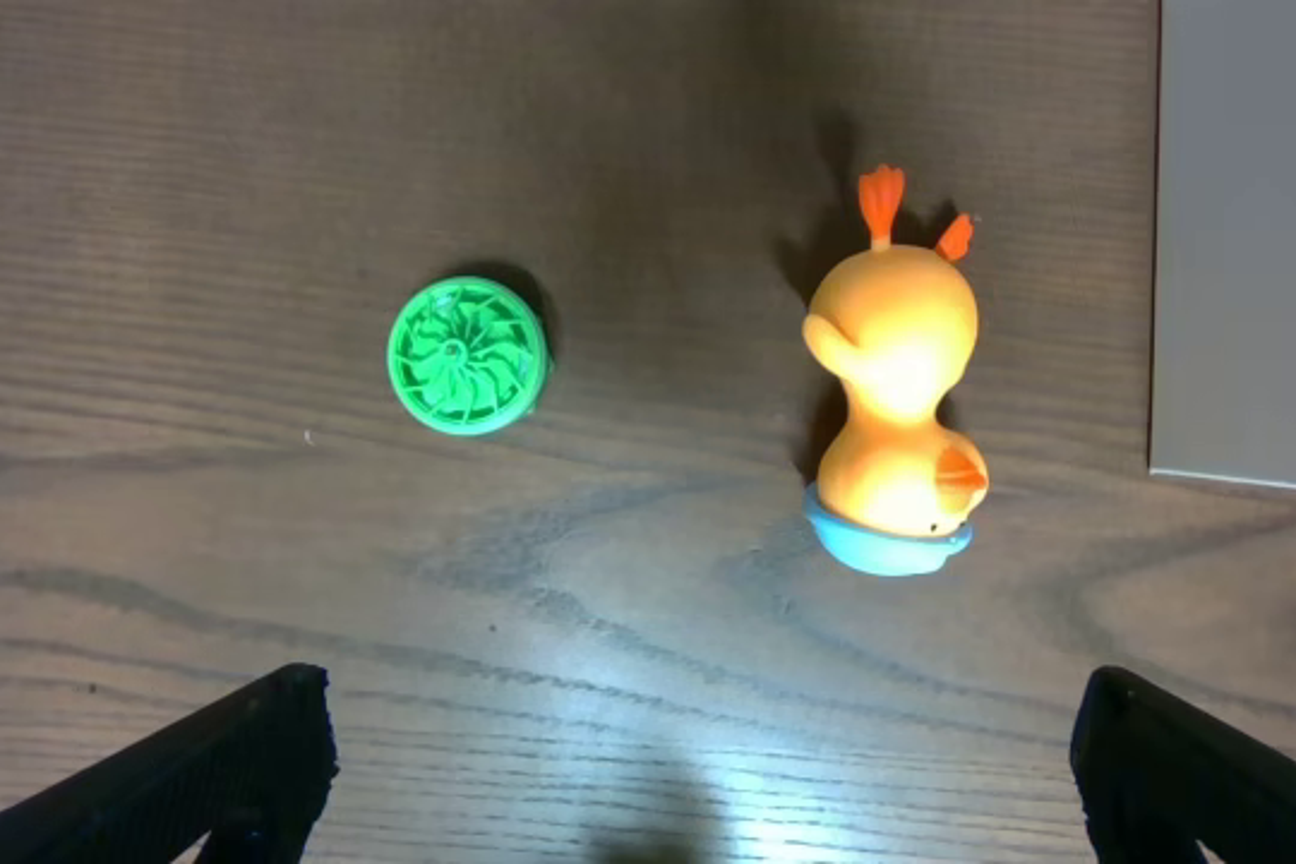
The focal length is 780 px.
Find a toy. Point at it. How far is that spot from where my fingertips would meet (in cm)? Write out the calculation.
Where the fingertips would meet: at (685, 709), depth ≈ 9.5 cm
Toy: at (891, 325), depth ≈ 23.3 cm
Forward = object depth − fingertip depth = 23.3 − 9.5 = 13.8 cm
Right of the fingertips ≈ 6.0 cm
Down from the fingertips ≈ -6.6 cm
Total distance = √(forward² + right² + down²) = √(13.8² + 6.0² + (-6.6)²) = 16.4 cm
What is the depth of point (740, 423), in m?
0.281
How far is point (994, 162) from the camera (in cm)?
28.0
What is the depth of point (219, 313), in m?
0.279
